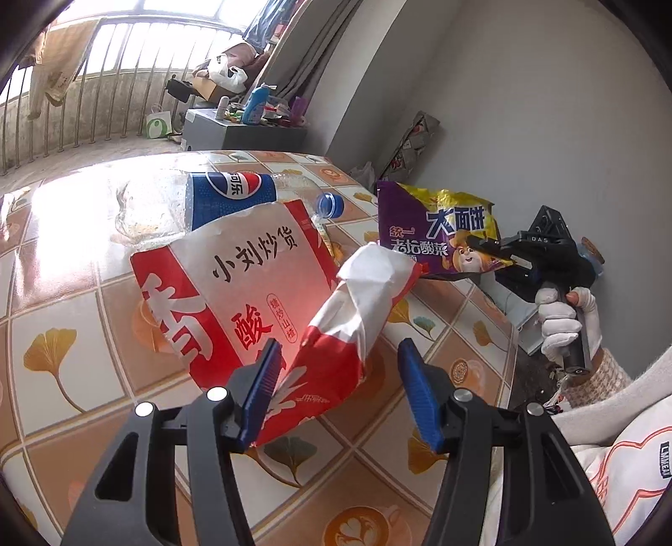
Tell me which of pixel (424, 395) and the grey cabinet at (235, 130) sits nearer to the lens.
Pixel (424, 395)
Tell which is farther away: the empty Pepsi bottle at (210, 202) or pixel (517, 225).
Pixel (517, 225)
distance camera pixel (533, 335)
~124.5 centimeters
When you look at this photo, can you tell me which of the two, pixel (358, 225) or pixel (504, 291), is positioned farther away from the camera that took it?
Pixel (504, 291)
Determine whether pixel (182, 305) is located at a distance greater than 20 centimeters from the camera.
No
